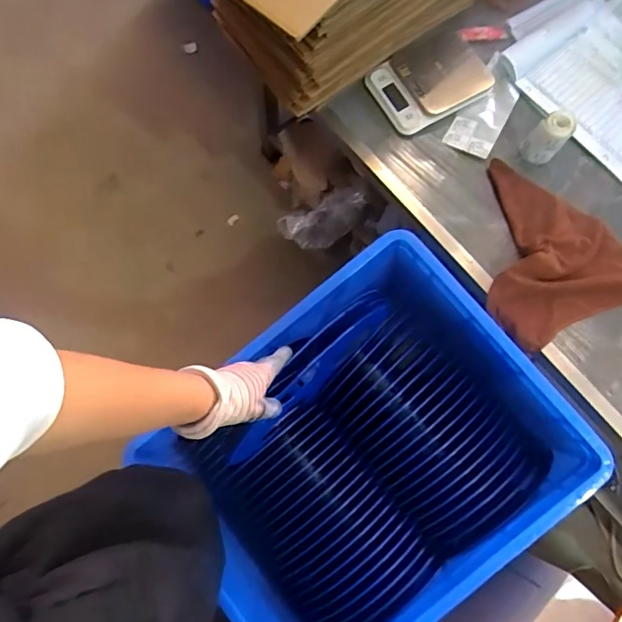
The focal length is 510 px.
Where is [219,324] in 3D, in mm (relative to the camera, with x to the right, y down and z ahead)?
(-242, 35, 1341)

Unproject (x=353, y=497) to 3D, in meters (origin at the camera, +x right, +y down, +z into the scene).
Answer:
(0.070, 0.310, 0.839)

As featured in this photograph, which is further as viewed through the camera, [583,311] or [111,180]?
[111,180]

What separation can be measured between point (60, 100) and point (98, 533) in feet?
4.12

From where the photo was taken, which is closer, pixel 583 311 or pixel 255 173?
pixel 583 311

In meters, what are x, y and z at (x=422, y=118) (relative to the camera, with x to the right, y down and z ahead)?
(0.195, -0.336, 0.885)

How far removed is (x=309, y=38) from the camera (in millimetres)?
729

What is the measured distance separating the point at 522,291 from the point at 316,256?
554 millimetres

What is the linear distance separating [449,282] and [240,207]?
0.70 m

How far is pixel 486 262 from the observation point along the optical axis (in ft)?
2.73

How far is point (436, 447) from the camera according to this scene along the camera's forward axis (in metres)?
0.83

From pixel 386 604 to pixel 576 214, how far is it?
69.5 centimetres

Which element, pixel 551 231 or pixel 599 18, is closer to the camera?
pixel 551 231

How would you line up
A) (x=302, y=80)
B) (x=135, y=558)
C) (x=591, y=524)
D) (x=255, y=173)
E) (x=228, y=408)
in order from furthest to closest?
(x=255, y=173) → (x=591, y=524) → (x=302, y=80) → (x=228, y=408) → (x=135, y=558)

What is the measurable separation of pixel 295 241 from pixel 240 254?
0.15 meters

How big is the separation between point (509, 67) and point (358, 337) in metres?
0.55

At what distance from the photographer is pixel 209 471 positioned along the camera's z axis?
0.90m

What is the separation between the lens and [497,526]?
790 mm

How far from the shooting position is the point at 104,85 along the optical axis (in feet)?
4.38

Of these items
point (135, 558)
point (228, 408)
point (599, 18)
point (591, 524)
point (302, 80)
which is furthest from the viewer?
point (591, 524)

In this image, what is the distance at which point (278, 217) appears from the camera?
4.304 ft

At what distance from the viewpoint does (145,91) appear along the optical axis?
1349mm

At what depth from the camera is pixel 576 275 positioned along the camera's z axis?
81.1cm
